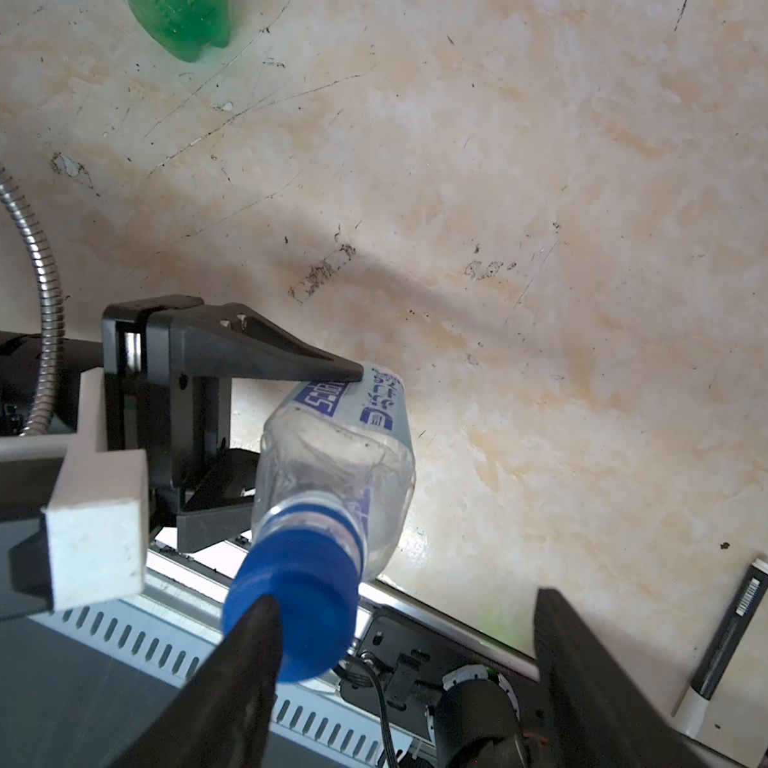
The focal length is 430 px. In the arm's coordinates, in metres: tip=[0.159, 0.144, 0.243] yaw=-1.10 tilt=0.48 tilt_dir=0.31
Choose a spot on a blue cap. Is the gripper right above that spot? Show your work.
Blue cap: pixel (297, 566)
Spot straight below the gripper: (398, 526)
Offset right in the image ≈ -0.026 m
Offset up in the image ≈ 0.010 m (measured in the arm's xy plane; from this camera angle, the point appears below the landing spot)
Image right, in the arm's axes = (cos(yaw), sin(yaw)) = (cos(-1.10), sin(-1.10)) = (0.454, -0.891)
Image up, in the arm's axes = (-sin(yaw), cos(yaw)) = (0.891, 0.454)
Move = offset right * image right + offset up * image up = -0.026 * (0.454, -0.891) + 0.010 * (0.891, 0.454) = (-0.003, 0.028) m
Goal = tip + move = (0.159, 0.144) + (-0.003, 0.028) = (0.156, 0.172) m
Distance to move = sqrt((-0.003)^2 + 0.028^2) = 0.028 m
Lined up (within 0.02 m)? 0.028 >= 0.02, so no
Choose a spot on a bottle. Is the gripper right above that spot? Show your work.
Bottle: pixel (335, 470)
Spot straight below the gripper: (398, 526)
Offset right in the image ≈ -0.023 m
Offset up in the image ≈ 0.021 m
Image right, in the arm's axes = (cos(yaw), sin(yaw)) = (cos(-1.10), sin(-1.10)) = (0.454, -0.891)
Image up, in the arm's axes = (-sin(yaw), cos(yaw)) = (0.891, 0.454)
Move = offset right * image right + offset up * image up = -0.023 * (0.454, -0.891) + 0.021 * (0.891, 0.454) = (0.008, 0.030) m
Goal = tip + move = (0.159, 0.144) + (0.008, 0.030) = (0.167, 0.174) m
Distance to move = sqrt(0.008^2 + 0.030^2) = 0.031 m
Lined up (within 0.02 m)? 0.031 >= 0.02, so no
